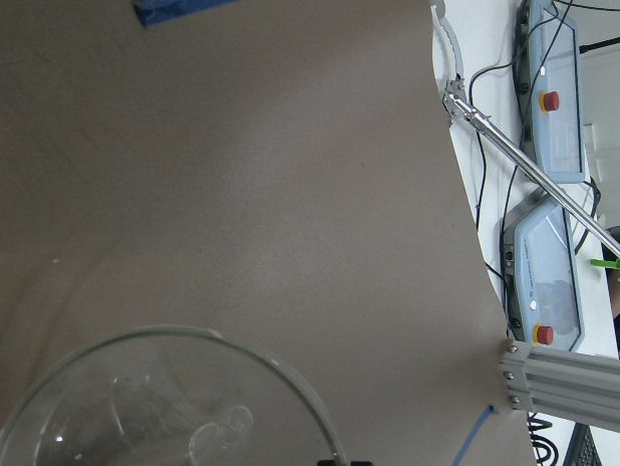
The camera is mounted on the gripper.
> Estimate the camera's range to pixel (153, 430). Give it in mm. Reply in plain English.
Pixel (153, 430) sits 205 mm from the camera.
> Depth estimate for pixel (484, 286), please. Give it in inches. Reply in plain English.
The camera sees pixel (484, 286) at a depth of 16.9 in.
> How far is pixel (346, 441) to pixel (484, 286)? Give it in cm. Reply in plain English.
Straight-line distance, pixel (346, 441) to pixel (484, 286): 20.7 cm.
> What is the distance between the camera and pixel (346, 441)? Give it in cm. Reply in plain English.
Pixel (346, 441) appears at a camera distance of 29.9 cm.
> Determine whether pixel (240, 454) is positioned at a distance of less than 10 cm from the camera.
nope
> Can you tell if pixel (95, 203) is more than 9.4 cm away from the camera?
yep
